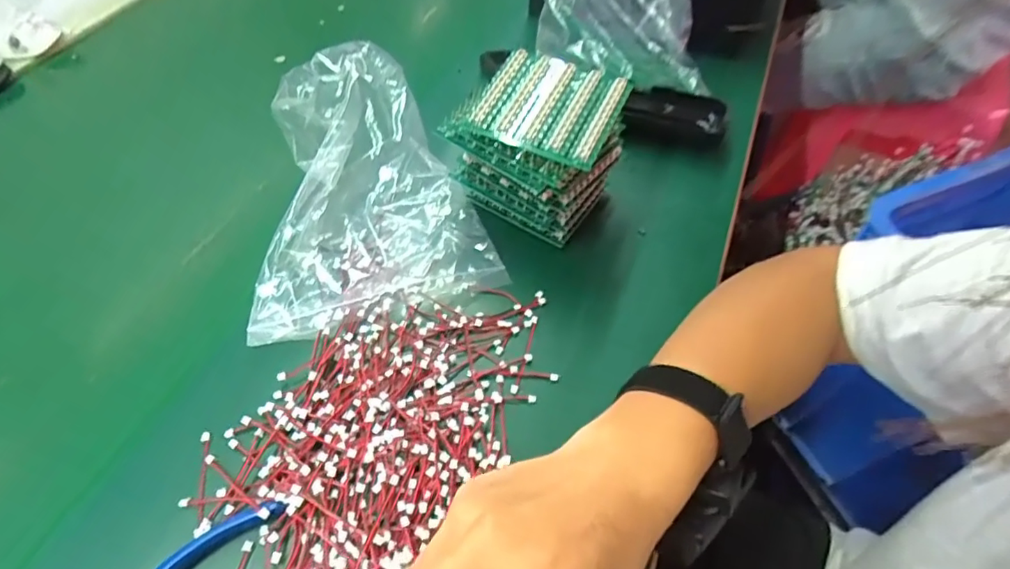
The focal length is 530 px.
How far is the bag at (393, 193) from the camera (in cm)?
38.9
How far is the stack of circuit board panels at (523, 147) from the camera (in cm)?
37.9
